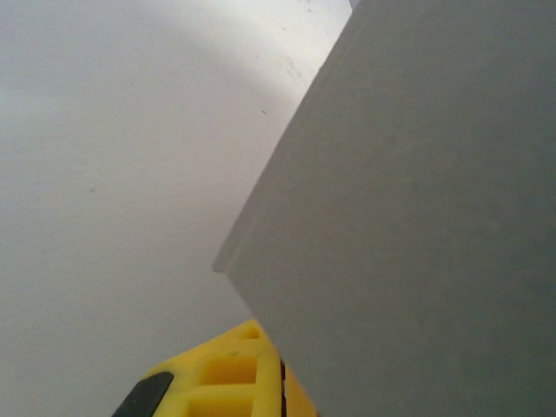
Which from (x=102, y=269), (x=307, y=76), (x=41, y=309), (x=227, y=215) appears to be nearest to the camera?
(x=41, y=309)

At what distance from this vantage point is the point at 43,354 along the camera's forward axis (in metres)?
0.120

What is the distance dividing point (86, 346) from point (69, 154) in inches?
3.14

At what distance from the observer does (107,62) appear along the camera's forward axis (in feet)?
0.565

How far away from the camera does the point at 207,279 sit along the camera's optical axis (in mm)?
190

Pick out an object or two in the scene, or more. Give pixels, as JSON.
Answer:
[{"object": "grey panel", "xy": [417, 217]}]

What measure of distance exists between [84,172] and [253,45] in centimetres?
20.8

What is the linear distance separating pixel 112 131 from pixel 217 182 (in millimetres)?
71

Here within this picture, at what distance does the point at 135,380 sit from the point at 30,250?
2.68 inches

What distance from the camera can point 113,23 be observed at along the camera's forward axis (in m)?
0.181

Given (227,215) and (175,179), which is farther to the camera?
(227,215)

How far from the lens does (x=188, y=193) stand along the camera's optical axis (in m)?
0.195

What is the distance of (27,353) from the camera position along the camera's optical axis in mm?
116

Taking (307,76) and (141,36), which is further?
(307,76)

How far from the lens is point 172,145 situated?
19.4 cm

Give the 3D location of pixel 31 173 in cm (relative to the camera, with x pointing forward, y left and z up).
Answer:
(13.2, 9.5, 1.4)

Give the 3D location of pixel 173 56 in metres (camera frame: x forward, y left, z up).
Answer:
(0.213, 0.064, 0.096)

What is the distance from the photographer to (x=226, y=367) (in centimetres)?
7.1
